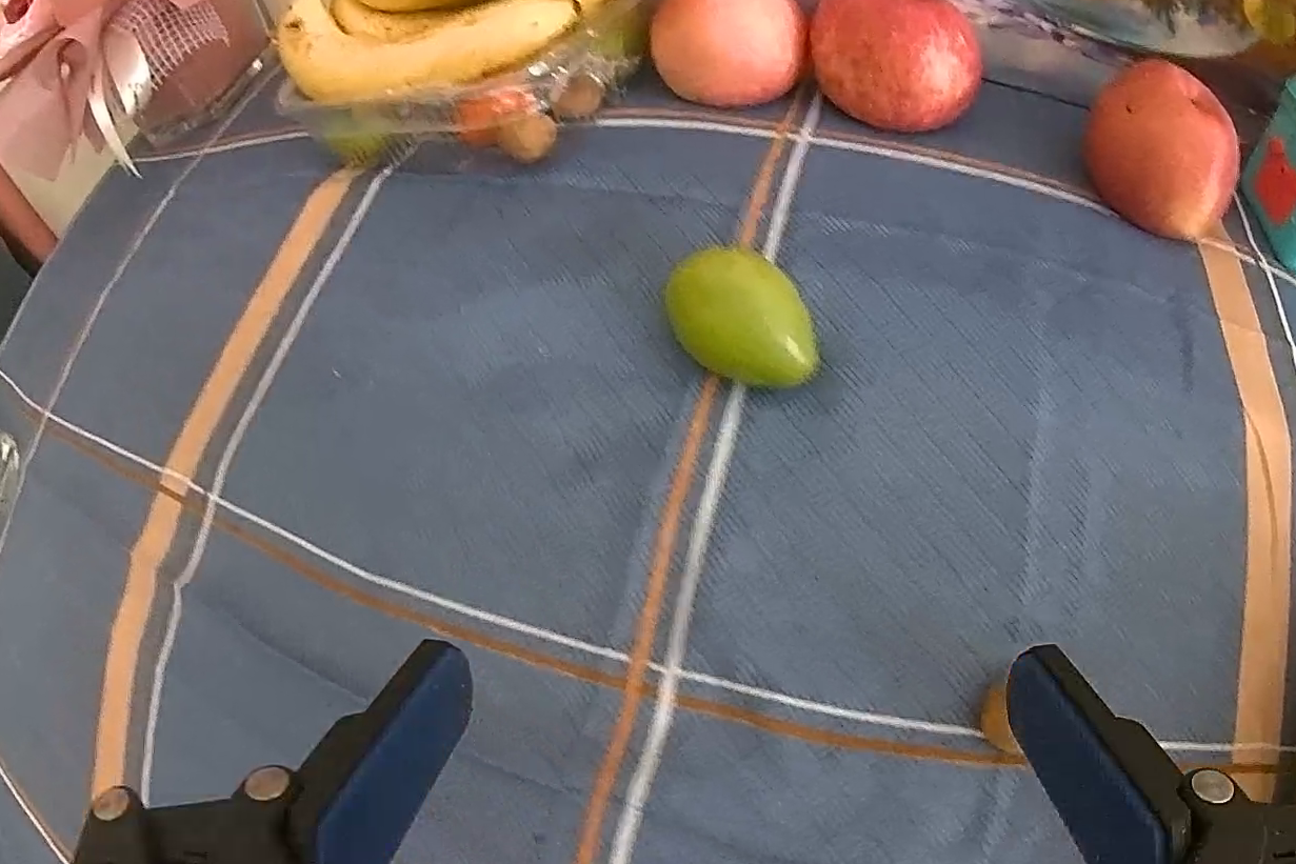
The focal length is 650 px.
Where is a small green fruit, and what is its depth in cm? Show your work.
Pixel: (741, 316)
Opposite edges: (704, 248), (774, 389)
Apparent span = √((774 − 704)² + (389 − 248)²) = 157 px
Real span ≈ 5.0 cm
Depth = focal length × real span ÷ apparent span = 650 × 5.0 ÷ 157 = 20.7 cm
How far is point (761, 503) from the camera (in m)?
0.20
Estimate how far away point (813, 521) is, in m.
0.19
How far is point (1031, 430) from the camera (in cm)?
20.0
